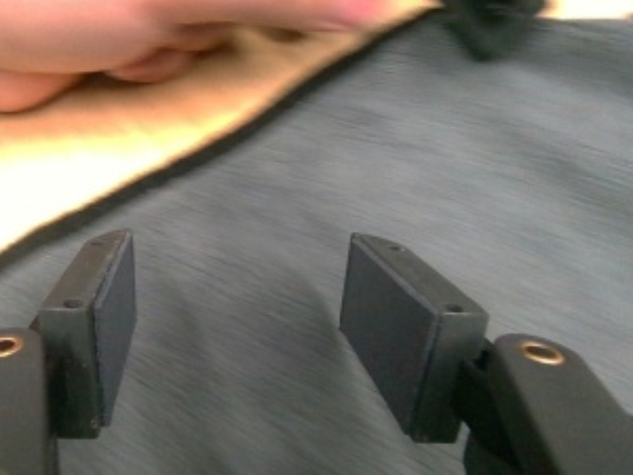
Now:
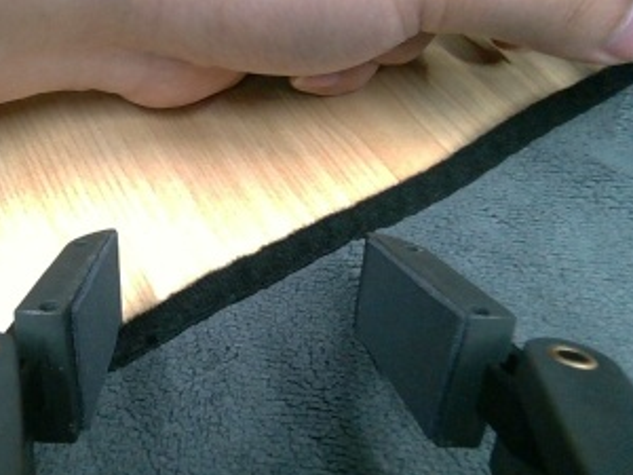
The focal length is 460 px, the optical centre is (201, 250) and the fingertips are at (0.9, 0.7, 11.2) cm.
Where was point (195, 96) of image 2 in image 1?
[35, 97]
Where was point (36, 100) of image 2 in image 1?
out of view
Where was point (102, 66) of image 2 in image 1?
out of view
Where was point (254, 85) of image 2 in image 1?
[95, 81]
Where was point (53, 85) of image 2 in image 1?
out of view
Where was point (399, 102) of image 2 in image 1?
[214, 79]
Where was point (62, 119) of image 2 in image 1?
out of view
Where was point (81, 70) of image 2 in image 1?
out of view
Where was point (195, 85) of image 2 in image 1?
[32, 88]
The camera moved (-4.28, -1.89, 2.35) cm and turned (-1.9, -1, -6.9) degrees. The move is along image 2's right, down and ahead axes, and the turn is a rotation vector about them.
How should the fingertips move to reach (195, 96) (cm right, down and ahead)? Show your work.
Same point in image 1: (35, 97)
Lens distortion: small
Corrected for the turn = (35, 97) rotated by (1.9, 1, 6.9) degrees = (63, 62)
Parallax in x = 63 - 195 = -132 px
Pixels from centre = 63 - 201 = -138 px
Depth = (focal length * move right - pixels from centre * move ahead) / parallax = (460 * (-4.28) - (-138) * 2.35) / (-132) = (-1968.8 - (-324.3)) / (-132) = -1644.5 / (-132) = 12.5 cm
Right of the camera = (x - centre x) * depth / focal length = (195 - 201) * 12.5 / 460 = -0.2 cm
Down from the camera = (y - centre y) * depth / focal length = (96 - 250) * 12.5 / 460 = -4.2 cm
Offset = (right, down, depth) - fingertips = (-0.2, -4.2, 12.5) - (0.9, 0.7, 11.2) = (-1.1, -4.9, 1.3) cm
Is that point where the fingertips would close? no
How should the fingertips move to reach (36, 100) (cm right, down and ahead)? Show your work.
Same point in image 1: out of view, so can't triangulate
Depth by eye ~ 14.1 cm
Right of the camera = (x - centre x) * depth / focal length = (36 - 201) * 14.1 / 460 = -5.1 cm
Down from the camera = (y - centre y) * depth / focal length = (100 - 250) * 14.1 / 460 = -4.6 cm
Offset = (right, down, depth) - fingertips = (-5.1, -4.6, 14.1) - (0.9, 0.7, 11.2) = (-6.0, -5.3, 2.9) cm
Is that point where the fingertips would close? no
